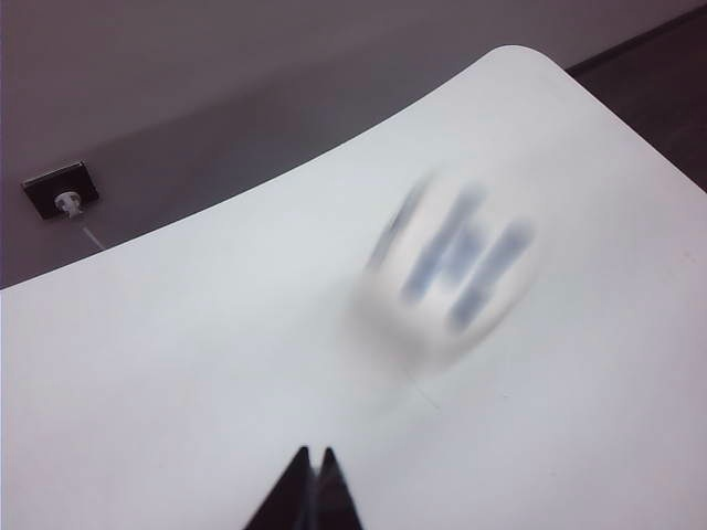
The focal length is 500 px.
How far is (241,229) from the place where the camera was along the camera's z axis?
41.5 cm

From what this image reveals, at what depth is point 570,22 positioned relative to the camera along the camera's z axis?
4.253 feet

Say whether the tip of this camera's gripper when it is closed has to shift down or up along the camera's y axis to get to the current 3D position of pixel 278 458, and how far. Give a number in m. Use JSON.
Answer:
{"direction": "down", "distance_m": 0.090}

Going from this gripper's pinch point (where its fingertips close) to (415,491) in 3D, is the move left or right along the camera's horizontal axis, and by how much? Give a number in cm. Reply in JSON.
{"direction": "right", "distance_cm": 4.5}

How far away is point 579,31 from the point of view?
53.44 inches

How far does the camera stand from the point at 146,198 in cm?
87.5

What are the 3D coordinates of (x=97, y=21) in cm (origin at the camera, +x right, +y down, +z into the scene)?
(-31.7, -29.3, 60.2)

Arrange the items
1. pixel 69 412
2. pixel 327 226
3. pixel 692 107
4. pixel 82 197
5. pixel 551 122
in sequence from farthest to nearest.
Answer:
1. pixel 692 107
2. pixel 82 197
3. pixel 551 122
4. pixel 327 226
5. pixel 69 412

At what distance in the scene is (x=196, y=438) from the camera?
33.2cm

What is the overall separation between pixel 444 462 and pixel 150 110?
0.656 meters

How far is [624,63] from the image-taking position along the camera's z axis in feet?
5.154

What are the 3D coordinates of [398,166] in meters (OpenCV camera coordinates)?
(0.033, -0.095, 0.473)

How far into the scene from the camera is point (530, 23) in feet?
3.904

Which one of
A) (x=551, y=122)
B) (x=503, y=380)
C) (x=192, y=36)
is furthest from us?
(x=192, y=36)

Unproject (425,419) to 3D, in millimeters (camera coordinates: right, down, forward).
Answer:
(45, 110, 361)

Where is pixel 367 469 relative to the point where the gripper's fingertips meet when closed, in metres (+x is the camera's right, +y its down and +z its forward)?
(0.012, 0.099, 0.244)

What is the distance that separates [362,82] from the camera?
98.8 cm

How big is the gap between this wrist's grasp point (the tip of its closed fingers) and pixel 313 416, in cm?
26.5

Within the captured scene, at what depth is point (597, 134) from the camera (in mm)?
537

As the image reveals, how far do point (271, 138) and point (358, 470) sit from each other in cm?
74.0

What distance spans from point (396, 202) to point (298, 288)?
0.124 metres

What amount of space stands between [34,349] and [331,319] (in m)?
0.205

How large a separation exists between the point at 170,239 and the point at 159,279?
0.037 meters

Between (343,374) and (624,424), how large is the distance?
21.5 centimetres

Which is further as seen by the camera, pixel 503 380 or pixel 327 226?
pixel 327 226

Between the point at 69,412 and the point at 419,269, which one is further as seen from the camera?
the point at 419,269

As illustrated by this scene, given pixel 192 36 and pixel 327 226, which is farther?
pixel 192 36
